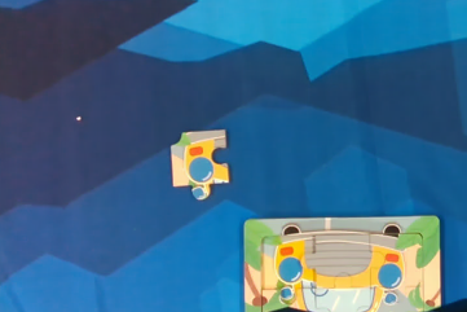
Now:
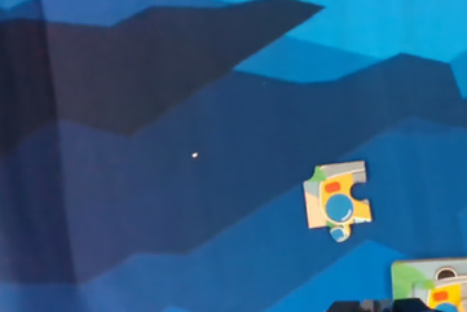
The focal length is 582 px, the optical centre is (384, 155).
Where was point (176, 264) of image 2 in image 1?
[55, 215]
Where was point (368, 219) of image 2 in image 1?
[226, 180]
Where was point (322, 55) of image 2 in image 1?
[194, 39]
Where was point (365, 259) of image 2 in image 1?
[222, 216]
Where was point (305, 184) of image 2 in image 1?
[173, 148]
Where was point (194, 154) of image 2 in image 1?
[78, 117]
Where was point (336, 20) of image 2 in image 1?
[207, 11]
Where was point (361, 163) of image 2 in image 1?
[222, 131]
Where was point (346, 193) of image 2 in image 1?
[207, 157]
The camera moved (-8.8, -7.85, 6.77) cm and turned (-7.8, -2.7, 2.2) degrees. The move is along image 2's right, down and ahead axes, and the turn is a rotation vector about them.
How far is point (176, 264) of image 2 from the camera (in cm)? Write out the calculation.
In image 1: (55, 215)
Lens distortion: small
With the camera's turn undone = (55, 215) rotated by (7.8, 2.7, -2.2) degrees = (93, 147)
Parallax in y = 147 - 264 = -117 px
Pixels from centre = 147 - 155 = -8 px
Depth = (focal length * move down - pixels from centre * move ahead) / parallax = (582 * (-7.85) - (-8) * 6.77) / (-117) = (-4568.7 - (-54.16)) / (-117) = -4514.54 / (-117) = 38.6 cm
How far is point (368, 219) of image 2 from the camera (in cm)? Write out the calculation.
In image 1: (226, 180)
Lens distortion: small
With the camera's turn undone = (226, 180) rotated by (7.8, 2.7, -2.2) degrees = (254, 106)
Parallax in x = 254 - 368 = -114 px
Pixels from centre = 254 - 384 = -130 px
Depth = (focal length * move right - pixels from centre * move ahead) / parallax = (582 * (-8.8) - (-130) * 6.77) / (-114) = (-5121.6 - (-880.1)) / (-114) = -4241.5 / (-114) = 37.2 cm
